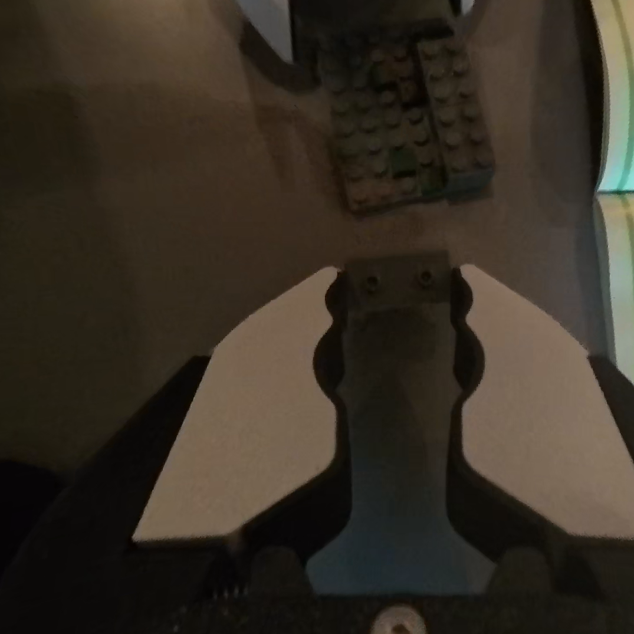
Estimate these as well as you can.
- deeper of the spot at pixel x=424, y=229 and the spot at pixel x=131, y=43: the spot at pixel x=131, y=43
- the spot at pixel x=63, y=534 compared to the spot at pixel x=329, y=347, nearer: the spot at pixel x=63, y=534
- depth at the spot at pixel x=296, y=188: 164 mm
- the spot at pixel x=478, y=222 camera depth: 151 mm
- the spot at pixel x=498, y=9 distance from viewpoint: 161 mm
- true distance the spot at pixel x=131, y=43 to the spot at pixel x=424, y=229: 125 mm
